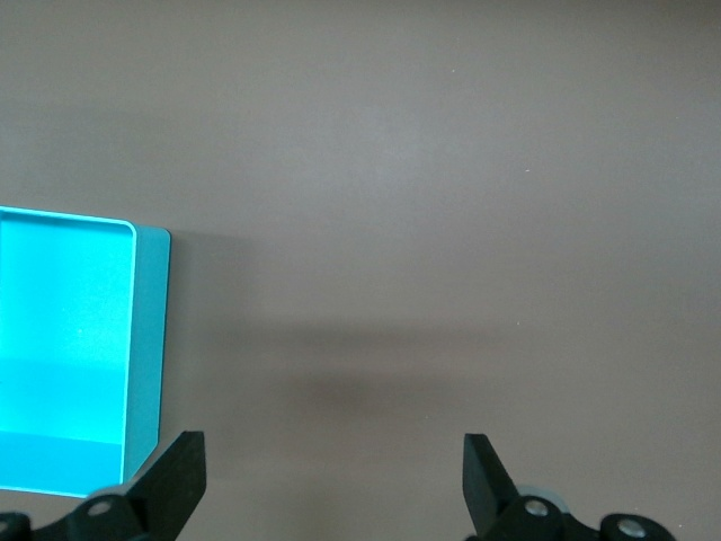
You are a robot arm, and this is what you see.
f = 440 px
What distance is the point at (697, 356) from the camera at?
55 centimetres
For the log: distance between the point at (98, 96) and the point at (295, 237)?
29 centimetres
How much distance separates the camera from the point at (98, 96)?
53 centimetres
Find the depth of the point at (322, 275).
55 centimetres
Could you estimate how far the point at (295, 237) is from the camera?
54 centimetres
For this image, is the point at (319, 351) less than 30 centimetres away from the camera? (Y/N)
N
